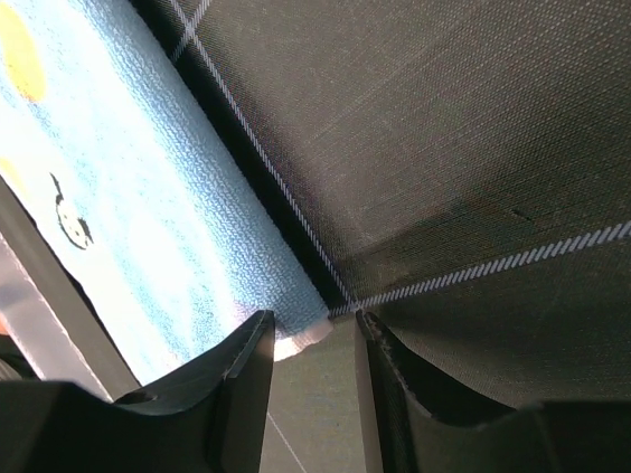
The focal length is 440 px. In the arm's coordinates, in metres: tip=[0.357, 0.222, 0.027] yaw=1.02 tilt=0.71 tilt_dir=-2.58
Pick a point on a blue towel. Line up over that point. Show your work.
Blue towel: pixel (81, 112)
Where the gripper would land: (322, 312)
Gap right in the picture ~ -0.145 m
Gap up in the picture ~ 0.046 m
Picture right, in the arm's axes = (cos(yaw), sin(yaw)) = (cos(1.02), sin(1.02)) = (0.523, 0.852)
Picture up, in the arm's axes = (-sin(yaw), cos(yaw)) = (-0.852, 0.523)
Move = gap right * picture right + gap up * picture up = -0.145 * (0.523, 0.852) + 0.046 * (-0.852, 0.523) = (-0.115, -0.099) m
Target = tip + move = (0.357, 0.222) + (-0.115, -0.099) = (0.242, 0.123) m
Length of the move = sqrt((-0.115)**2 + (-0.099)**2) = 0.152 m
Lined up before moving (within 0.02 m)? 0.152 >= 0.02, so no
